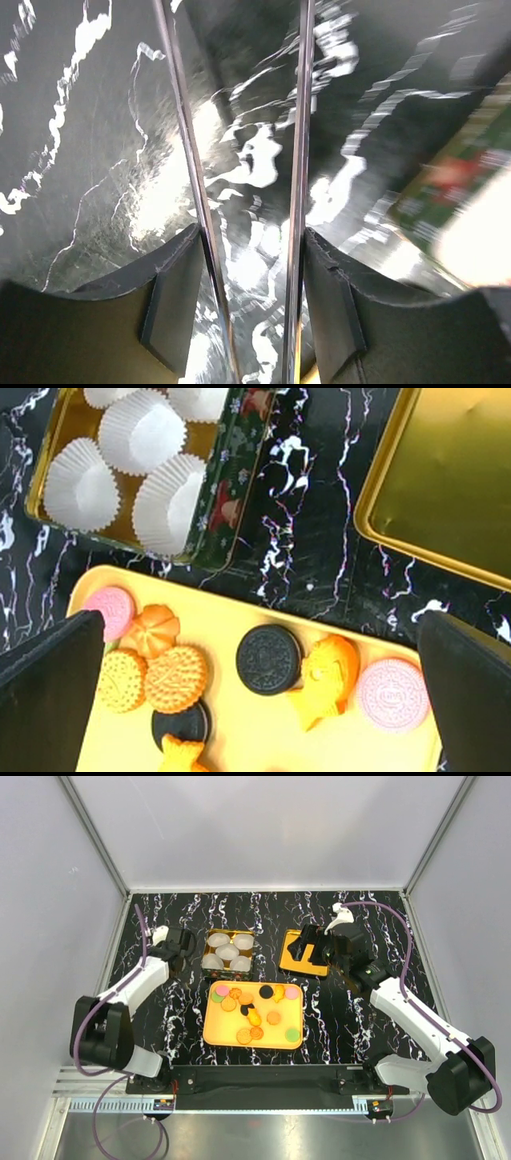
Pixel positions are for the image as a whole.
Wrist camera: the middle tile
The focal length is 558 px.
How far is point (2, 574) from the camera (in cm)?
52.5
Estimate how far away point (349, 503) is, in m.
0.371
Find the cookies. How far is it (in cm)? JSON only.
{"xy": [268, 659], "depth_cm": 36.5}
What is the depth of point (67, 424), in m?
0.454
